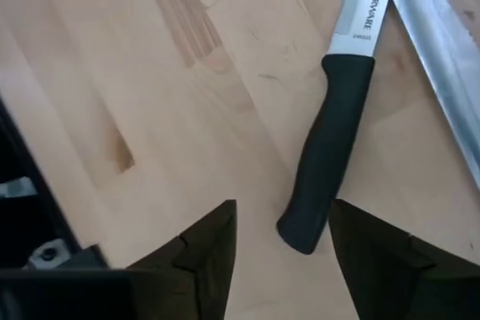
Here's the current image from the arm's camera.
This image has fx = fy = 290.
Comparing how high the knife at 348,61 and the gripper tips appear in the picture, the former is higher.
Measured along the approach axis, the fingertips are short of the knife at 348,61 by 44 millimetres.
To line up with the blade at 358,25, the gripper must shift right.
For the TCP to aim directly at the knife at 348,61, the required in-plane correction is 33 millimetres right and 52 millimetres up.
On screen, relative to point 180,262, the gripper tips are higher.
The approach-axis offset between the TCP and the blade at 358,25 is 50 millimetres.
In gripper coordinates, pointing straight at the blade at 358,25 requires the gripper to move up.
